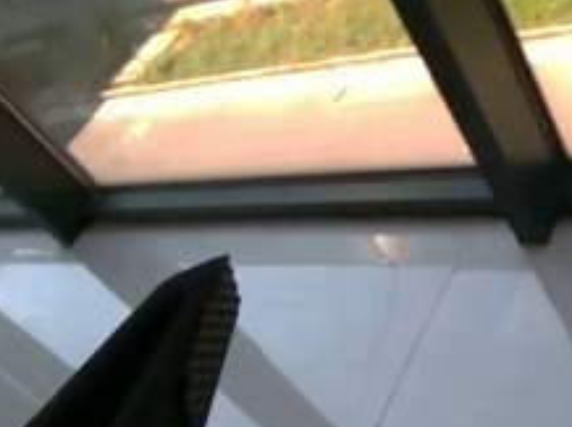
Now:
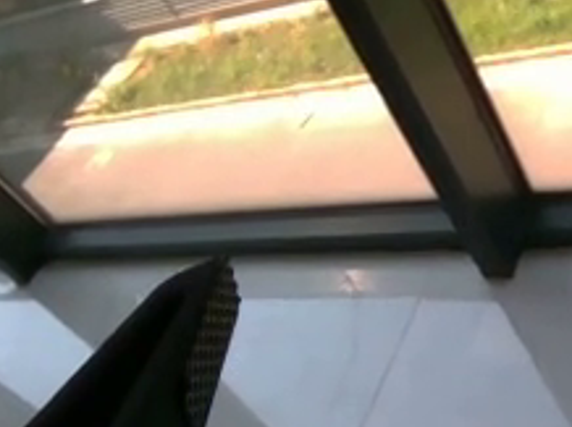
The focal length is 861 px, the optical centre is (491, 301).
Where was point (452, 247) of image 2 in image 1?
[489, 213]
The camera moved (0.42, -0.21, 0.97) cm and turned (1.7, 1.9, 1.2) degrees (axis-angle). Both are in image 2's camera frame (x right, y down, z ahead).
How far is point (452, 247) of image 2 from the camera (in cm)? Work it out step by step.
In image 1: (489, 213)
Lens distortion: small
Corrected for the turn = (489, 213) rotated by (-1.7, -1.9, -1.2) degrees = (459, 239)
Parallax in y = 239 - 247 = -8 px, too small to triangulate
Depth: about 126.4 cm
